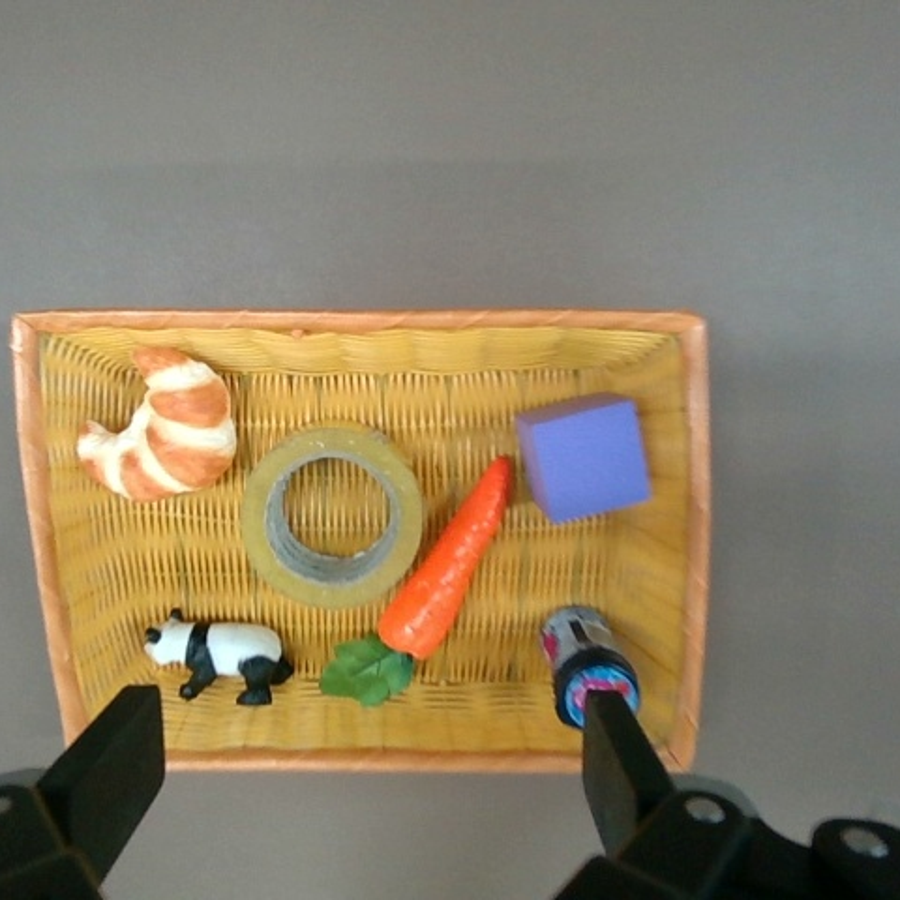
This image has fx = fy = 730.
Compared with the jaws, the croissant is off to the left.
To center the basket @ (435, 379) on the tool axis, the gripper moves 0.021 m to the right and 0.086 m up.
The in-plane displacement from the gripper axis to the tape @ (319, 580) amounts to 0.051 m to the left and 0.037 m down.
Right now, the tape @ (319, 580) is 0.286 m from the gripper tips.
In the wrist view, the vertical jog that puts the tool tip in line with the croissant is 0.046 m up.
